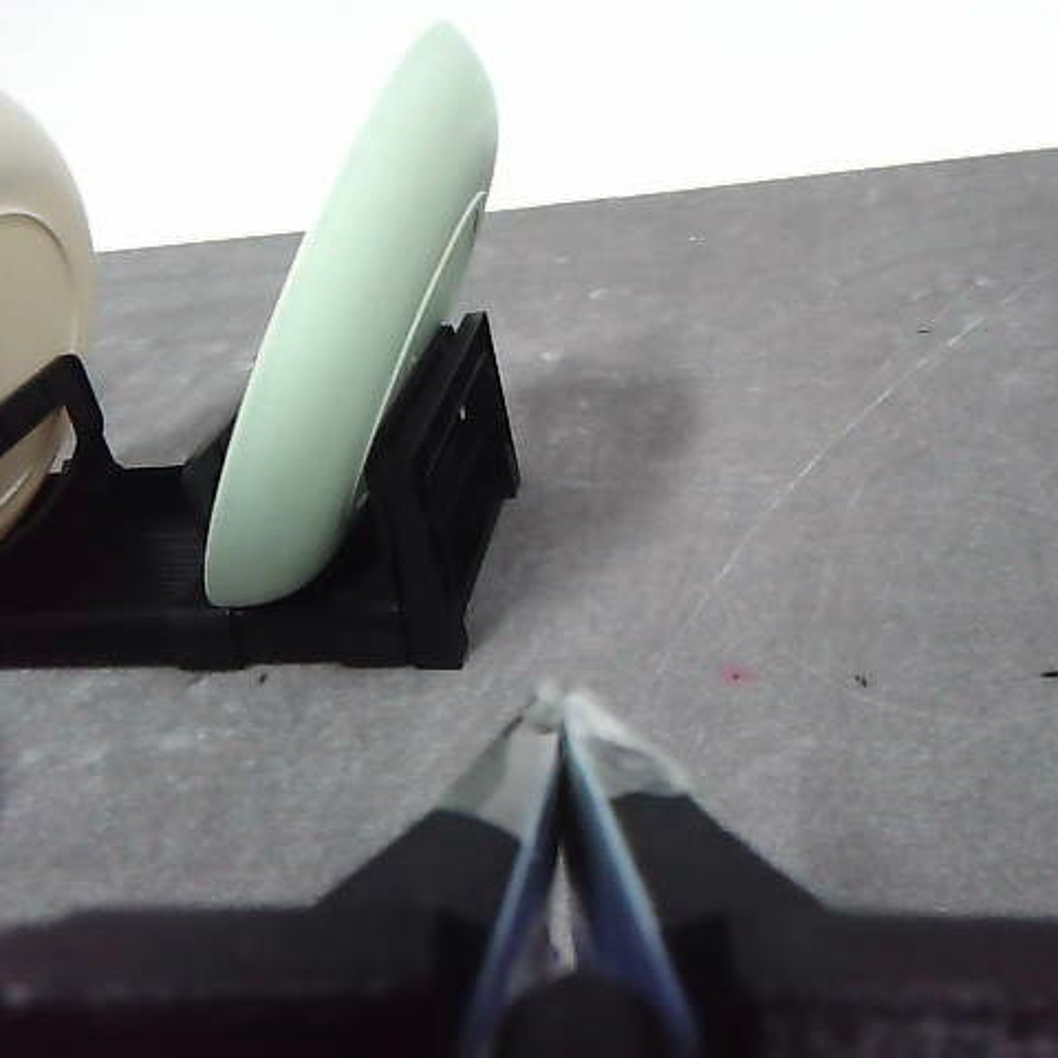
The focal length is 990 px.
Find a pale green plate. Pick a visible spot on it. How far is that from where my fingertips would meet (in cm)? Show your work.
Where the fingertips would meet: at (563, 717), depth ≈ 13.4 cm
Pale green plate: at (378, 270), depth ≈ 24.4 cm
Ahead = object depth − fingertip depth = 24.4 − 13.4 = 11.0 cm
Right of the fingertips ≈ -4.6 cm
Down from the fingertips ≈ -8.9 cm
Straight-line distance = √(ahead² + right² + down²) = √(11.0² + (-4.6)² + (-8.9)²) = 14.9 cm
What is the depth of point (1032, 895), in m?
0.232
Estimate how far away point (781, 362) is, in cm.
47.9
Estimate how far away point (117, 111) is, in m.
0.761
